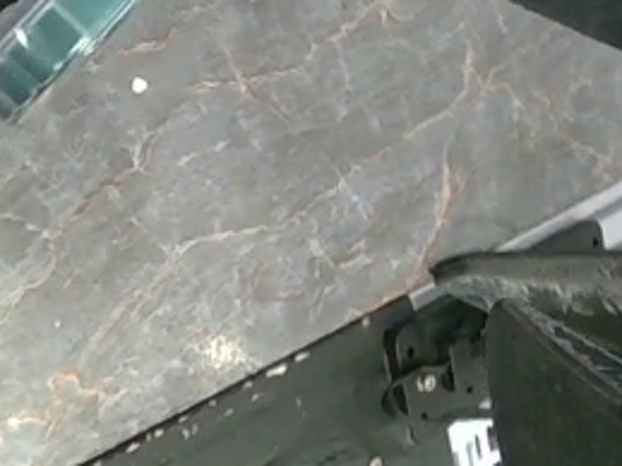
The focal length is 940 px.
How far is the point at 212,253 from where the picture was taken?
44.4cm

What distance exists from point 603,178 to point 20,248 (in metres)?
0.421

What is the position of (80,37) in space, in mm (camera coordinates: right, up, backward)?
(-29, 24, -115)

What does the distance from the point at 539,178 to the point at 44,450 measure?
0.357m

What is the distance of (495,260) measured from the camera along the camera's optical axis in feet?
0.690

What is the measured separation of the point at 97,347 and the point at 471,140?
0.868 feet

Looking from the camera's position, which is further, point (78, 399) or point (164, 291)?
point (164, 291)

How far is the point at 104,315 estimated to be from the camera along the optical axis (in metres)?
0.408

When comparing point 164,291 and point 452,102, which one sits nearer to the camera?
point 164,291

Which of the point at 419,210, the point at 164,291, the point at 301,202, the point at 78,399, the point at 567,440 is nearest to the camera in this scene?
the point at 567,440

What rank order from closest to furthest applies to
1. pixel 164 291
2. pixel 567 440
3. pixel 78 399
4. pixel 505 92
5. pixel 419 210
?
pixel 567 440 → pixel 78 399 → pixel 164 291 → pixel 419 210 → pixel 505 92

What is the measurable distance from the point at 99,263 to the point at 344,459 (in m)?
0.183

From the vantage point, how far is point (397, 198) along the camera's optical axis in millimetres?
523

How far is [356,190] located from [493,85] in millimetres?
128

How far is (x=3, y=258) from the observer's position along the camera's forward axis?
1.229 feet

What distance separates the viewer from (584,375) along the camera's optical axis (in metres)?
0.116

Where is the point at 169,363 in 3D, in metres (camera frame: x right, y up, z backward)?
(-0.066, -0.060, -0.432)

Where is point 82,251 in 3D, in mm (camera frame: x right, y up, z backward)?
(-98, -8, -398)

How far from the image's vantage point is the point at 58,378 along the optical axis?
0.395 metres

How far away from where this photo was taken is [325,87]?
1.587 ft

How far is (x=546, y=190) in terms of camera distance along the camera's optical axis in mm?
613

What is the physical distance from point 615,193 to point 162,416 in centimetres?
37.9

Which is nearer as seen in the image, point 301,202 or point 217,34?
point 217,34
